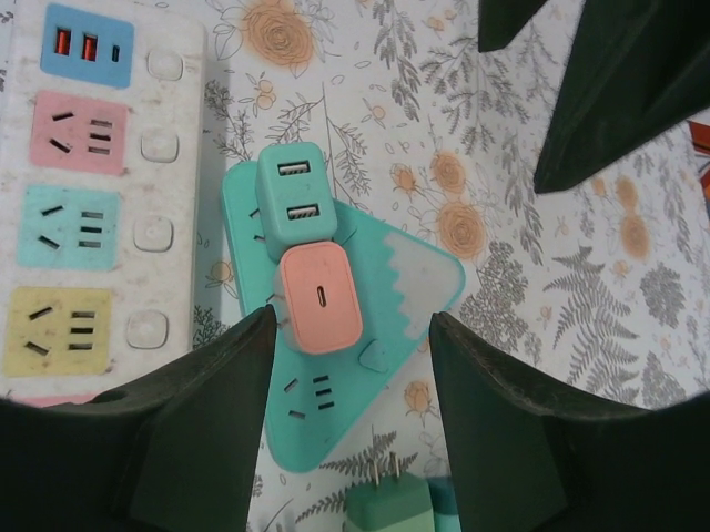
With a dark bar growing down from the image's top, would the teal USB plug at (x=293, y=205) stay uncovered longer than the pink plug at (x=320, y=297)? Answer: No
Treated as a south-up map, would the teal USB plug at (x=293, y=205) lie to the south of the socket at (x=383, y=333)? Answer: Yes
